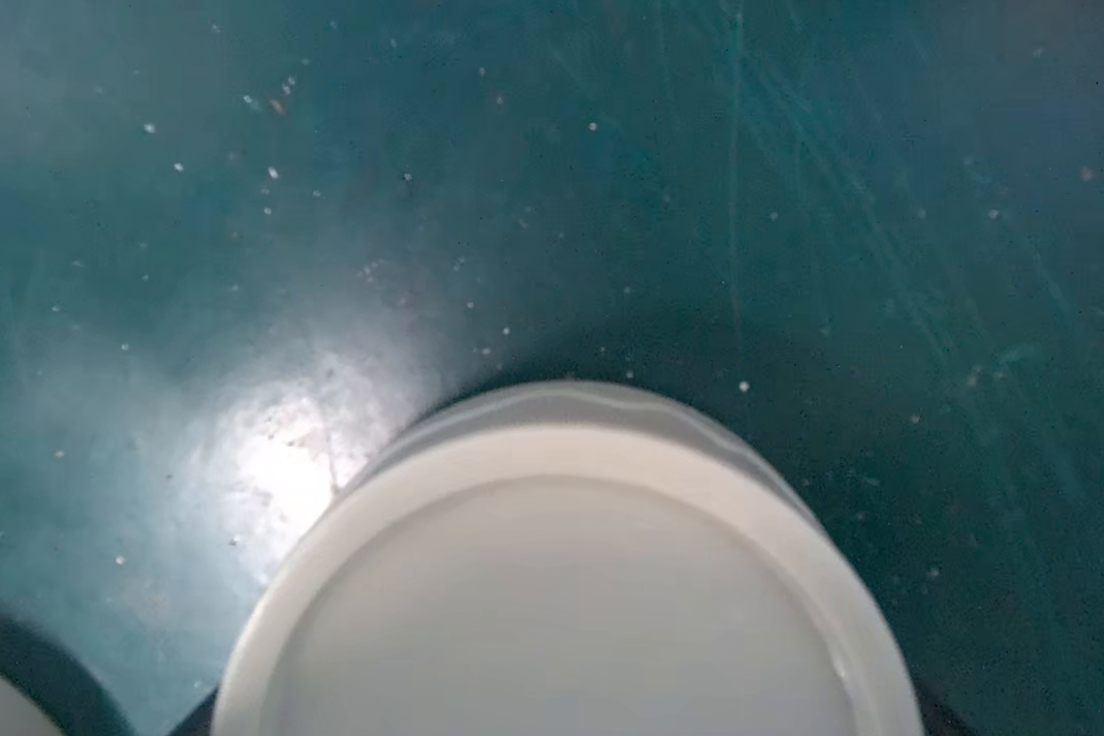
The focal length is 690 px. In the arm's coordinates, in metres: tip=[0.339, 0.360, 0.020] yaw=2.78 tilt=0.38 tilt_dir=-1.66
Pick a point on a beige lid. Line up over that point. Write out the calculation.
Beige lid: pixel (570, 692)
Spot straight below the gripper: (551, 711)
Gap right in the image ≈ 0.004 m
Gap up in the image ≈ 0.017 m
Image right, in the arm's axes = (cos(yaw), sin(yaw)) = (cos(2.78), sin(2.78)) = (-0.935, 0.354)
Image up, in the arm's axes = (-sin(yaw), cos(yaw)) = (-0.354, -0.935)
Move = gap right * image right + gap up * image up = 0.004 * (-0.935, 0.354) + 0.017 * (-0.354, -0.935) = (-0.010, -0.014) m
Goal = tip + move = (0.339, 0.360) + (-0.010, -0.014) = (0.329, 0.346) m
Length of the move = sqrt((-0.010)^2 + (-0.014)^2) = 0.017 m
Already lined up (within 0.02 m)? 0.017 < 0.02, so yes
